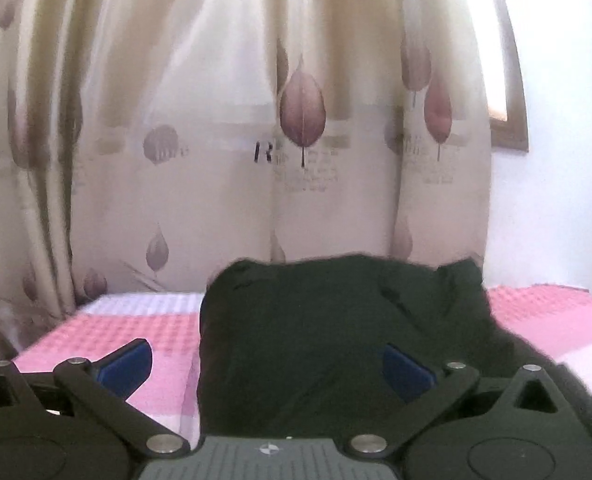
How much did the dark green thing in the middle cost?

Can't tell from a photo

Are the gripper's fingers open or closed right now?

The gripper is open, with a wide gap between its fingers.

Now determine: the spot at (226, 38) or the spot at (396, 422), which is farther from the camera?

the spot at (226, 38)

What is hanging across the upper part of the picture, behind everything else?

A curtain with a leaf print

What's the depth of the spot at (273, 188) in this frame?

65.0 cm

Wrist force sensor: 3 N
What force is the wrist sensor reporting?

The wrist sensor is reporting 3 N.

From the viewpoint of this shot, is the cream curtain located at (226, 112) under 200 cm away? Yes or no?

yes

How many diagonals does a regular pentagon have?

A regular pentagon has five diagonals.

